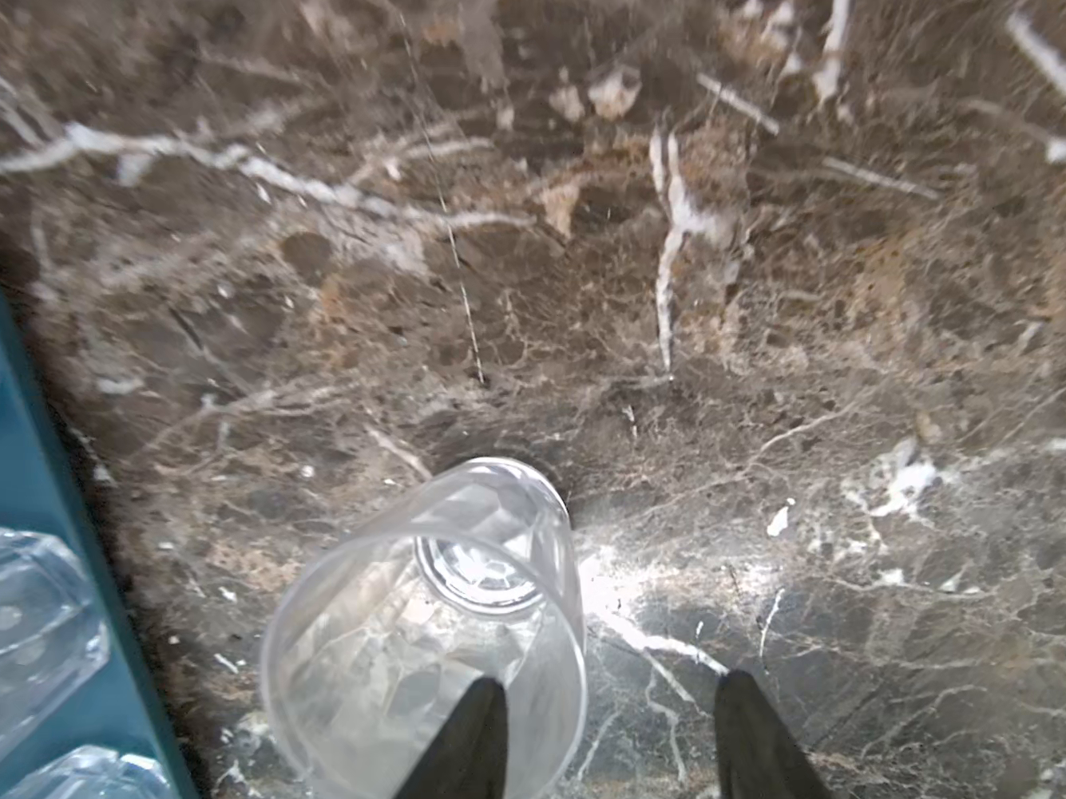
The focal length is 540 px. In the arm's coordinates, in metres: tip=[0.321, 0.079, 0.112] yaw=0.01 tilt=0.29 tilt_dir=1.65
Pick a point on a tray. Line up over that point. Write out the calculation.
Tray: pixel (10, 472)
Going straight down, the gripper lands at: (611, 494)
Offset right in the image ≈ -0.208 m
Offset up in the image ≈ 0.010 m
Image right, in the arm's axes = (cos(yaw), sin(yaw)) = (cos(0.01), sin(0.01)) = (1.000, 0.010)
Image up, in the arm's axes = (-sin(yaw), cos(yaw)) = (-0.010, 1.000)
Move = offset right · image right + offset up · image up = -0.208 · (1.000, 0.010) + 0.010 · (-0.010, 1.000) = (-0.208, 0.008) m
Goal = tip + move = (0.321, 0.079) + (-0.208, 0.008) = (0.113, 0.087) m
Distance to move = √((-0.208)² + 0.008²) = 0.208 m
Lined up to begin with (within 0.02 m)? 0.208 ≥ 0.02, so no
